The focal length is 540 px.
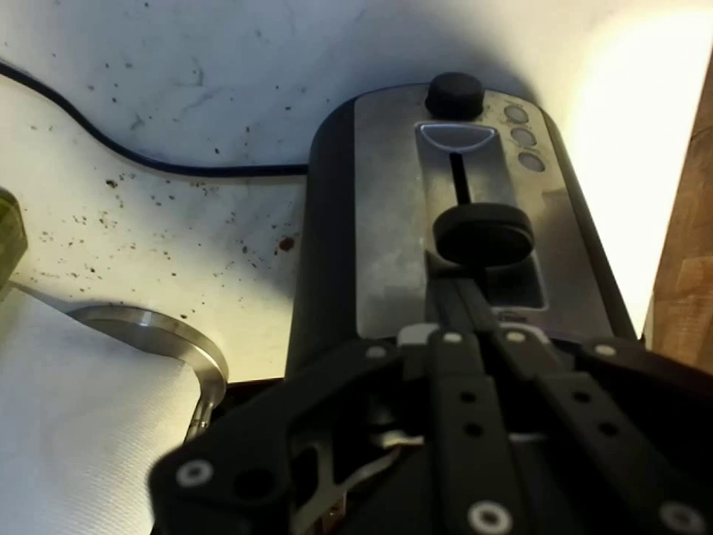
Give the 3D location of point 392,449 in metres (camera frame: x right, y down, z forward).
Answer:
(0.008, 0.042, 0.125)

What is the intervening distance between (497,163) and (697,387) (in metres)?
0.158

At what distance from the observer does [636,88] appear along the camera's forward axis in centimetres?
30.6

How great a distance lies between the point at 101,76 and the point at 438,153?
198mm

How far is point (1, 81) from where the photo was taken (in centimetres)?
31.2

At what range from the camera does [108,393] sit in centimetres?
43.2

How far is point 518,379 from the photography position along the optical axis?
11.2 centimetres

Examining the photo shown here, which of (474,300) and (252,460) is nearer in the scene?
(252,460)

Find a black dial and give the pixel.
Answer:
(455, 96)

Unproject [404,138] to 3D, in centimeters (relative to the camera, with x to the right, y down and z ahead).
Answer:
(2.3, -6.1, 25.7)

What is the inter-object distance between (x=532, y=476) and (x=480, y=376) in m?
0.022

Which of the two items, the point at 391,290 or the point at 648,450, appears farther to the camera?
the point at 391,290

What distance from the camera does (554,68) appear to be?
0.300m

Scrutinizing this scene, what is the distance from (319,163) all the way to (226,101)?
3.43 inches

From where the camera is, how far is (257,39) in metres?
0.293

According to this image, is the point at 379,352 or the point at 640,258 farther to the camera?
the point at 640,258

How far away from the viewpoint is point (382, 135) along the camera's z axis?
26.1 cm

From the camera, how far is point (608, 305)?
199mm
